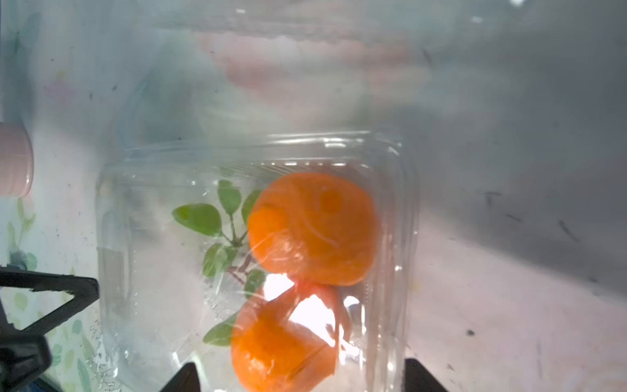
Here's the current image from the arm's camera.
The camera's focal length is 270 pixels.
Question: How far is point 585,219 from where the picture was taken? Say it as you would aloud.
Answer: five inches

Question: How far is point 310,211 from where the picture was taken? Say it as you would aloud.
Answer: five inches

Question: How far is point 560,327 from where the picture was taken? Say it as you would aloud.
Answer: five inches

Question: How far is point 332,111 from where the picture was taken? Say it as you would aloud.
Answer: seven inches

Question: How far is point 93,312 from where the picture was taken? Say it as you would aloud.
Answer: eleven inches

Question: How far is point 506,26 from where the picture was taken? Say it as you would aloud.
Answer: five inches

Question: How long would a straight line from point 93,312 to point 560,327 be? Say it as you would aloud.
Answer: sixteen inches

